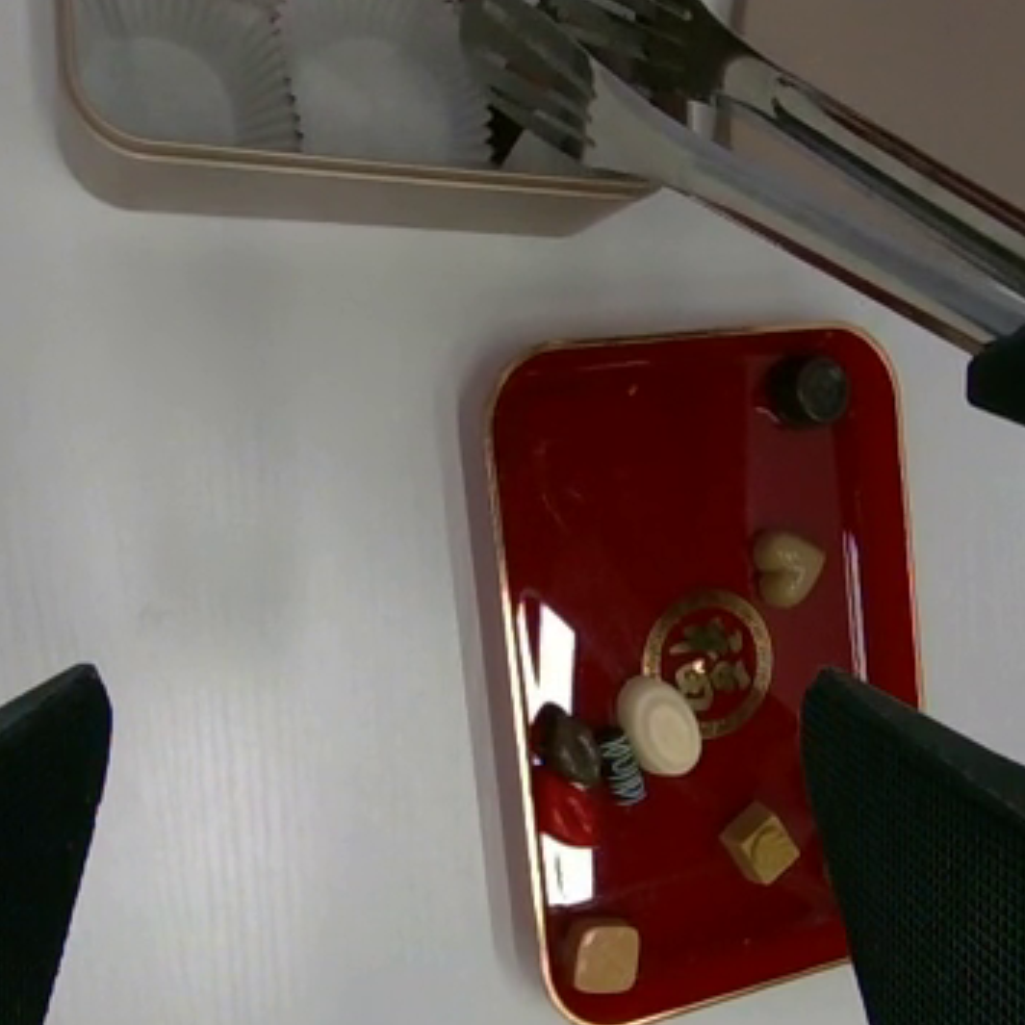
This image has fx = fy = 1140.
What's the depth of the red tray at (x=639, y=454) in this frame? Use a full sentence.
The camera is separated from the red tray at (x=639, y=454) by 40.8 centimetres.
How long do you think the red tray at (x=639, y=454) is? Use a full sentence.
Measured end to end, the red tray at (x=639, y=454) is approximately 24.0 centimetres.
